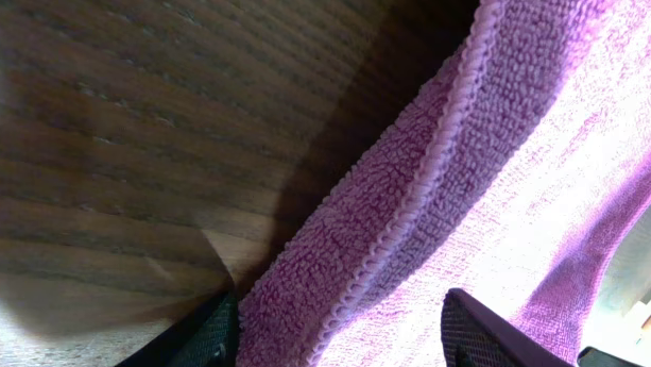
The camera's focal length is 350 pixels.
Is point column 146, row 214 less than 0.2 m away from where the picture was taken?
yes
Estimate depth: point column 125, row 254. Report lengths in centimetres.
Approximately 7.5 cm.
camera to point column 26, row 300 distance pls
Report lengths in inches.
2.7 in or so.
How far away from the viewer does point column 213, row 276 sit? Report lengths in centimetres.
9.1 cm, roughly.
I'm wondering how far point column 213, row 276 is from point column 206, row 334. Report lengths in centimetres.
I get 1.8 cm.
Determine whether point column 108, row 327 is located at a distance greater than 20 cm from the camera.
no
